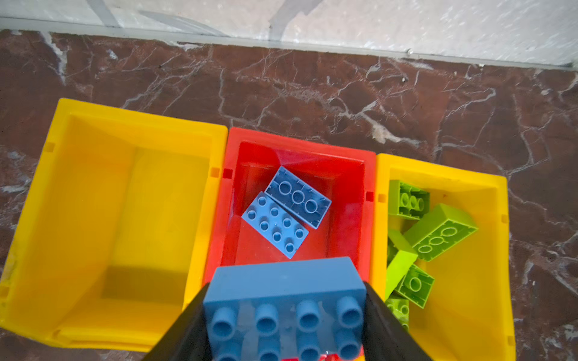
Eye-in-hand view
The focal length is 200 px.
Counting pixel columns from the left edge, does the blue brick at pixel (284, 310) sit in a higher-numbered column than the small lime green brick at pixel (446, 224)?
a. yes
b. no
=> b
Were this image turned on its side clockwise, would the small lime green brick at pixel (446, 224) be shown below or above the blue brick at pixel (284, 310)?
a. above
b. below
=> b
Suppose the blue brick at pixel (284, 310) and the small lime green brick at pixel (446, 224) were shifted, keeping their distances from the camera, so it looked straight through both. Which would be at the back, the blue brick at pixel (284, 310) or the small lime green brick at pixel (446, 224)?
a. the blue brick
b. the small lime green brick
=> b
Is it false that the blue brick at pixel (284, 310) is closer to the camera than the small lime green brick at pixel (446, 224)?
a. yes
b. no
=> b
